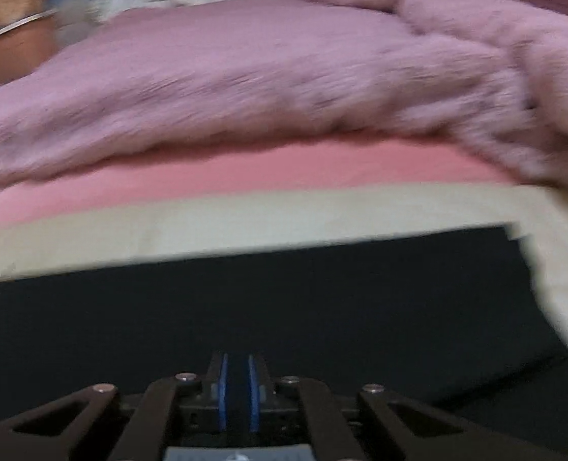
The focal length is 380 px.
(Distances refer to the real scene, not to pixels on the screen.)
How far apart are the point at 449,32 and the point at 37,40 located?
74.05 inches

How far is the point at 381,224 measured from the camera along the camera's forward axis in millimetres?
306

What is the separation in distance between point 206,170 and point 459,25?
18.11 inches

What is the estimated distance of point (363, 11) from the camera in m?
1.118

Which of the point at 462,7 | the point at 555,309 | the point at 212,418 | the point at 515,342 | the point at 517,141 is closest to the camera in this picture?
the point at 212,418

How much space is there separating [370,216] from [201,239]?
0.466 feet

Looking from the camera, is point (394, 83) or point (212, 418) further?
point (394, 83)

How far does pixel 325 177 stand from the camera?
0.378 m

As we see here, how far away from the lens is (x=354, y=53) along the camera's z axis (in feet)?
1.364

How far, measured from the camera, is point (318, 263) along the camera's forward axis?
0.794ft

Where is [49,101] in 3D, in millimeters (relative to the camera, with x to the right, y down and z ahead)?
(-291, -174, 399)

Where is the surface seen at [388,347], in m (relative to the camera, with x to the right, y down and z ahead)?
(0.057, 0.061, 0.191)

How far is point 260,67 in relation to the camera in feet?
1.316

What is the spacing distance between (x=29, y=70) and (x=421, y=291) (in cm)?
200.0

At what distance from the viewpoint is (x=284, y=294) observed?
222mm

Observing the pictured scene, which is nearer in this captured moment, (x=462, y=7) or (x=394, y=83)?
(x=394, y=83)

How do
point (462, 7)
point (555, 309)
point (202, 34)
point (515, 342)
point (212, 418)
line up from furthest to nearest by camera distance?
1. point (202, 34)
2. point (462, 7)
3. point (555, 309)
4. point (515, 342)
5. point (212, 418)

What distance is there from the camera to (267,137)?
41.8 cm

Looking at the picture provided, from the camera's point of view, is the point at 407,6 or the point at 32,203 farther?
the point at 407,6

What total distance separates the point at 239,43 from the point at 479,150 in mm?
501

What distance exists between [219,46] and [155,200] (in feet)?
1.409

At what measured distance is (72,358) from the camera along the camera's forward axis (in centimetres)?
20.6

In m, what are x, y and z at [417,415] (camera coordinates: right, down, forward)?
(0.032, 0.041, 0.075)
